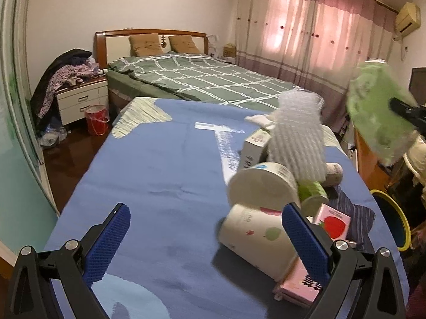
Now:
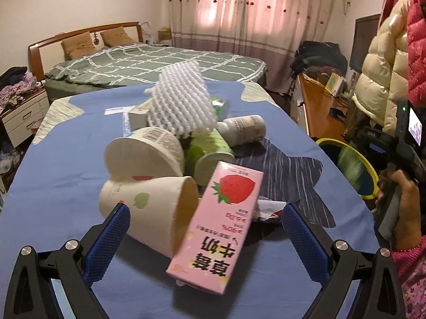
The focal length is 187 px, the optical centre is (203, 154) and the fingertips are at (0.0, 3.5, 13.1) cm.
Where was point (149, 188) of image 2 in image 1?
[279, 223]
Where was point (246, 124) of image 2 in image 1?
[331, 172]
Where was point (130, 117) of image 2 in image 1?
[243, 144]
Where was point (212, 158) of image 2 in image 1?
[315, 199]
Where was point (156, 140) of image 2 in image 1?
[287, 177]
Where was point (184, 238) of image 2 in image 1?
[297, 262]
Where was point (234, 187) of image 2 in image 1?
[333, 226]
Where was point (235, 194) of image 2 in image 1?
[333, 232]
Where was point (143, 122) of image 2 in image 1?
[258, 153]
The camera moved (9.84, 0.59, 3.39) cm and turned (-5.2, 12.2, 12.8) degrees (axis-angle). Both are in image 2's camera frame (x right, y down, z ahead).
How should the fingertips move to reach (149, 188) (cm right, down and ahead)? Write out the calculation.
Match in image 1: (279, 223)
Lens distortion: too large to triangulate
Depth by eye ≈ 14.7 cm
Right of the camera ≈ -4.4 cm
Down from the camera ≈ 2.7 cm
Offset = (right, down, depth) - fingertips = (-4.4, 2.7, 14.7) - (0.0, 3.5, 13.1) = (-4.4, -0.8, 1.6) cm
Would closing now pinch that exact spot? no
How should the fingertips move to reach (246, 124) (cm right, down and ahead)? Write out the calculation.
Match in image 1: (331, 172)
Lens distortion: too large to triangulate
Depth by eye ≈ 29.0 cm
Right of the camera ≈ 7.0 cm
Down from the camera ≈ -4.8 cm
Offset = (right, down, depth) - fingertips = (7.0, -4.8, 29.0) - (0.0, 3.5, 13.1) = (7.0, -8.3, 15.9) cm
Would closing now pinch that exact spot? no
